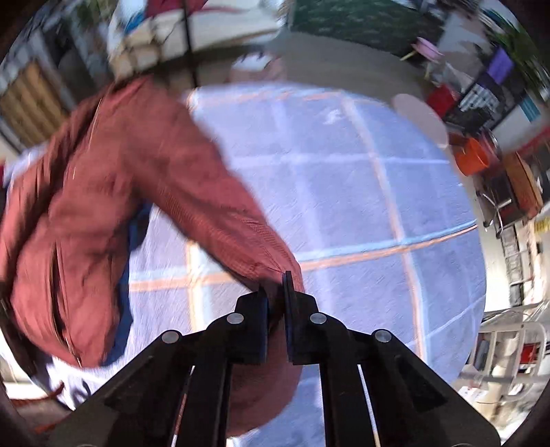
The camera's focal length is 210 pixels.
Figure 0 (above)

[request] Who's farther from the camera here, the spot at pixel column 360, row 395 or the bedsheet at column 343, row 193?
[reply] The more distant is the bedsheet at column 343, row 193.
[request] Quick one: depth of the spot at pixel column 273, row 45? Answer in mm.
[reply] That's 1305 mm.
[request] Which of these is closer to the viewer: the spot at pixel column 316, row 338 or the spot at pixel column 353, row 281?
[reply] The spot at pixel column 316, row 338 sits closer.
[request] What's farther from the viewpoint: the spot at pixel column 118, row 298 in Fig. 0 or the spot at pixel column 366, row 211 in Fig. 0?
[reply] That would be the spot at pixel column 366, row 211 in Fig. 0.
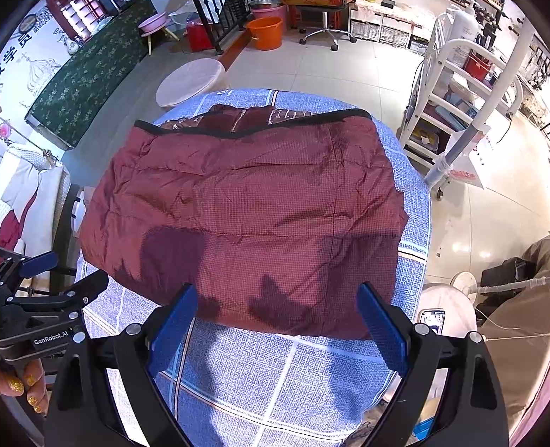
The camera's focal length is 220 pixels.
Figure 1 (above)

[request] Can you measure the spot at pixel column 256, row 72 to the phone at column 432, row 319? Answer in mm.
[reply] The distance is about 1856 mm.
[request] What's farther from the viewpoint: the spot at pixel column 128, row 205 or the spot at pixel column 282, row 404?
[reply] My answer is the spot at pixel column 128, row 205.
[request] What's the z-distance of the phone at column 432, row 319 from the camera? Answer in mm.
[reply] Depth: 357 mm.
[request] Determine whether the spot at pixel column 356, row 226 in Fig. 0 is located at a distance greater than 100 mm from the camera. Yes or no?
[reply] yes
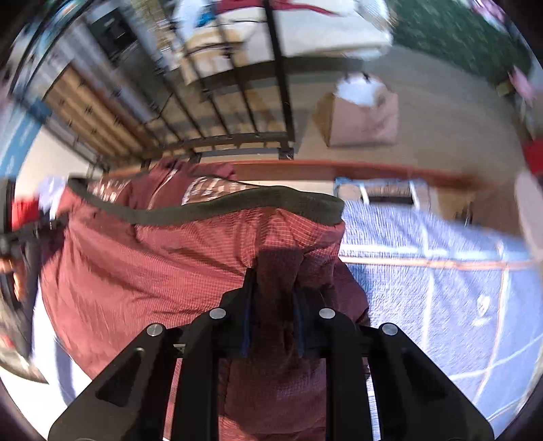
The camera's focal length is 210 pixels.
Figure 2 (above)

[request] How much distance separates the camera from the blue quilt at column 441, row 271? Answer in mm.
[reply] That's 172 mm.
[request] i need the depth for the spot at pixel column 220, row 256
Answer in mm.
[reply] Its depth is about 146 mm.
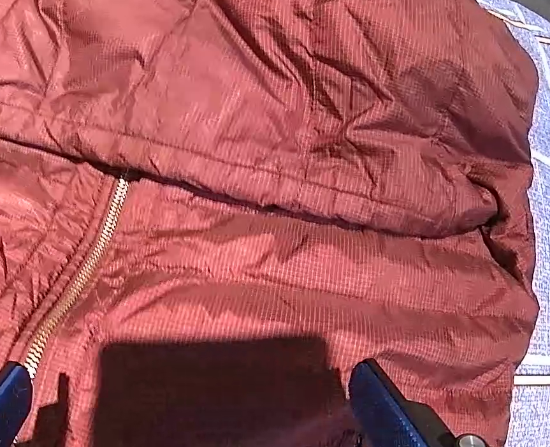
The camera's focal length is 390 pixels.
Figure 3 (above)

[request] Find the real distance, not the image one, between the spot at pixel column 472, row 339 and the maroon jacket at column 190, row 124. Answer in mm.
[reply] Close to 182 mm.
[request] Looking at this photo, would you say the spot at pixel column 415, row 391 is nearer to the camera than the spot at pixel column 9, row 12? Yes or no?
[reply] yes
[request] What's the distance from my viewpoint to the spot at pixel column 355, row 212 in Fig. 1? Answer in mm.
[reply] I'd estimate 225 mm.
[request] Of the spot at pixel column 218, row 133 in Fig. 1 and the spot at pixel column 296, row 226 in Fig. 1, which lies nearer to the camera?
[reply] It looks like the spot at pixel column 296, row 226 in Fig. 1 is nearer.
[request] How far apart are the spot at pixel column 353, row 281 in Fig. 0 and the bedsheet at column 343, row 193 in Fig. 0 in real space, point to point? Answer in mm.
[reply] Straight line: 127 mm.
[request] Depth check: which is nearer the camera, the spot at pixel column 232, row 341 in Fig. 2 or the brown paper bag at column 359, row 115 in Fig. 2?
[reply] The spot at pixel column 232, row 341 in Fig. 2, it seems.
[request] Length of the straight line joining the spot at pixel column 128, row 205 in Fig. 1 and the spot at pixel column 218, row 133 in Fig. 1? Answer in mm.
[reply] Looks like 172 mm.
